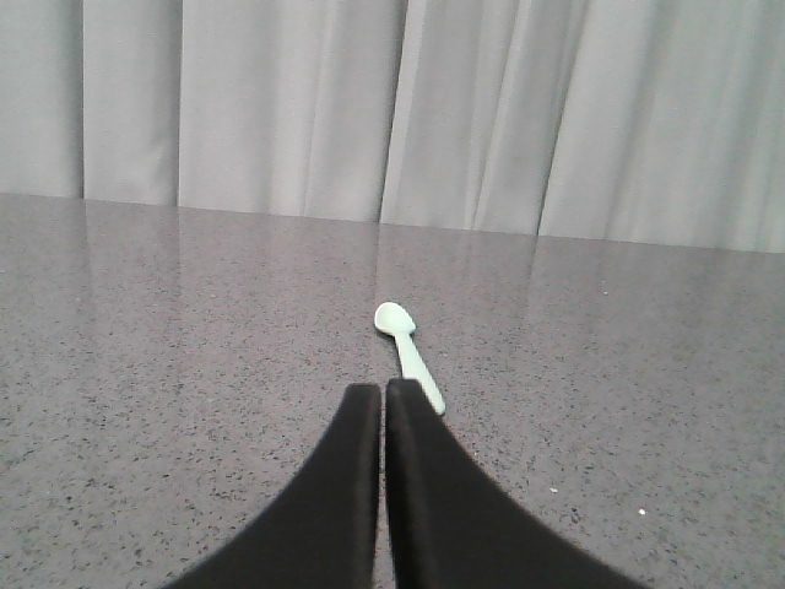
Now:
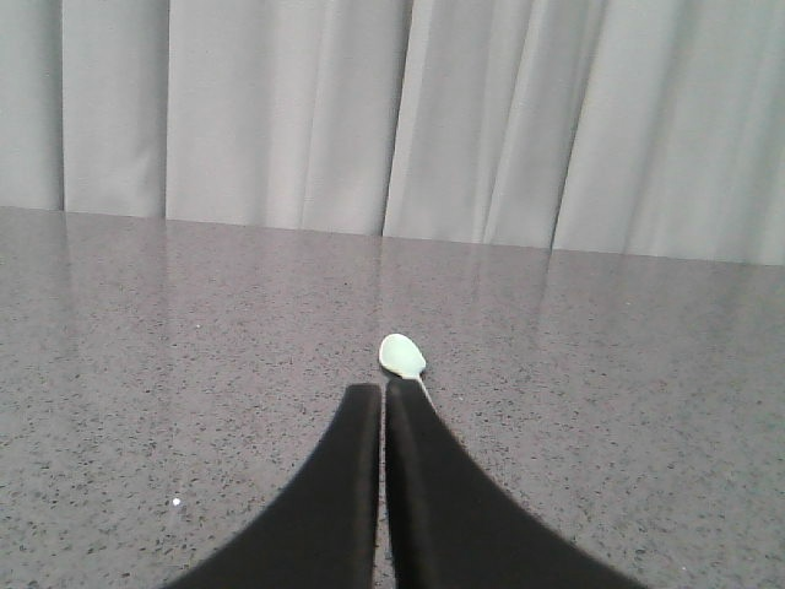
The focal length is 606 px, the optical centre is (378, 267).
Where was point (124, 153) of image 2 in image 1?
[139, 145]
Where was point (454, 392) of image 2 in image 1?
[440, 350]
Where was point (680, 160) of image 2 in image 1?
[657, 152]
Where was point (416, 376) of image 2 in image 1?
[406, 336]
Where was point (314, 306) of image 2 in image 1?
[316, 281]
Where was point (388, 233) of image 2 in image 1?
[384, 220]
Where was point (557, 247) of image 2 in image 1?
[542, 233]
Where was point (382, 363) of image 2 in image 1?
[376, 327]
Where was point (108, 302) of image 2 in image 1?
[132, 276]
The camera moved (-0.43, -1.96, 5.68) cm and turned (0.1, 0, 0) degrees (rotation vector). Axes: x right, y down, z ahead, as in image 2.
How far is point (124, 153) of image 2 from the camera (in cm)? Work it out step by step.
In image 1: (139, 145)
Lens distortion: small
Corrected for the turn = (139, 145) rotated by (-0.1, 0, 0) degrees = (139, 146)
Disparity in x = 139 − 124 = 15 px
Pixels from centre = 139 − 378 = -239 px
Depth = (focal length × move right − pixels from centre × move ahead) ÷ disparity = (606 × (-0.43) − (-239) × 5.68) ÷ 15 = (-260.58 − (-1357.52)) ÷ 15 = 1096.94 ÷ 15 = 73.1 cm
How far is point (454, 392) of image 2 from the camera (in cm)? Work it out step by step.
In image 1: (440, 350)
Lens distortion: small
Corrected for the turn = (440, 350) rotated by (-0.1, 0, 0) degrees = (440, 351)
Disparity in y = 351 − 392 = -41 px
Pixels from centre = 351 − 267 = 84 px
Depth = (focal length × move down − pixels from centre × move ahead) ÷ disparity = (606 × (-1.96) − 84 × 5.68) ÷ (-41) = (-1187.76 − 477.12) ÷ (-41) = -1664.88 ÷ (-41) = 40.6 cm
